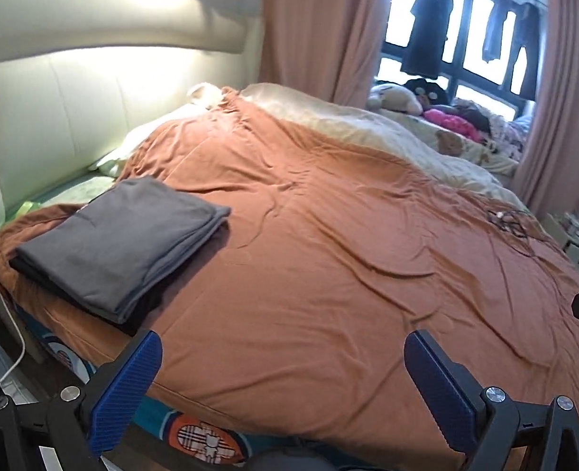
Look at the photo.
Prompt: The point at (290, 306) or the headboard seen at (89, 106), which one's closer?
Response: point at (290, 306)

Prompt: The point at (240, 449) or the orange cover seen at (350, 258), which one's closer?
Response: point at (240, 449)

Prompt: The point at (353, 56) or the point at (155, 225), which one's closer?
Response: point at (155, 225)

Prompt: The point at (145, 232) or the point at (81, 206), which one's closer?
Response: point at (145, 232)

